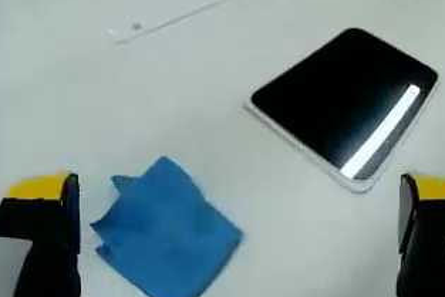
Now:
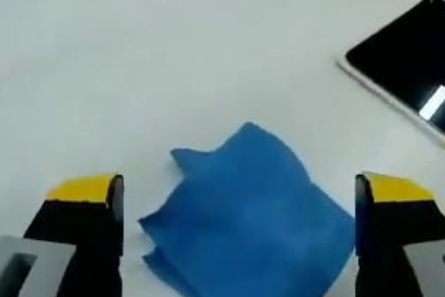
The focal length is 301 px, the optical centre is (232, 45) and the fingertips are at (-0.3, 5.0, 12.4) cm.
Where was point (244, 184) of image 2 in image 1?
[160, 202]
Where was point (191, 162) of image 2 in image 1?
[123, 185]
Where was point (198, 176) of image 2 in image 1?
[128, 195]
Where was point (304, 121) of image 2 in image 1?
[211, 154]
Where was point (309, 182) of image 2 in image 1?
[204, 202]
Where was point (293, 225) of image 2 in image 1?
[193, 231]
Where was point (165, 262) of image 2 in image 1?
[110, 254]
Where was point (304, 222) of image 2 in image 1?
[200, 229]
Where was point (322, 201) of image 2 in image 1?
[213, 215]
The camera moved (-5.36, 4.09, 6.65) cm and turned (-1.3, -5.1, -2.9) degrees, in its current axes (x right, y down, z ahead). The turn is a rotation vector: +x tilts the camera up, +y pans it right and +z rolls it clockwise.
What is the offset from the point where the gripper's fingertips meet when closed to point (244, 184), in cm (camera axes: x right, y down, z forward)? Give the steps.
Match in image 1: (160, 202)
Lens distortion: too large to triangulate
Depth ≈ 15.8 cm
Right of the camera ≈ 0.7 cm
Down from the camera ≈ 7.9 cm
From the fingertips = (right, down, depth) − fingertips = (0.7, 7.9, 15.8) − (-0.3, 5.0, 12.4) = (1.0, 2.9, 3.4) cm
Between the fingers? no
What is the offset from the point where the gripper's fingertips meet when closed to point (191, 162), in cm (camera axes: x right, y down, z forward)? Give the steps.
Match in image 1: (123, 185)
Lens distortion: too large to triangulate
Depth ≈ 17.3 cm
Right of the camera ≈ -2.5 cm
Down from the camera ≈ 7.2 cm
From the fingertips = (right, down, depth) − fingertips = (-2.5, 7.2, 17.3) − (-0.3, 5.0, 12.4) = (-2.2, 2.2, 4.9) cm
Between the fingers? no
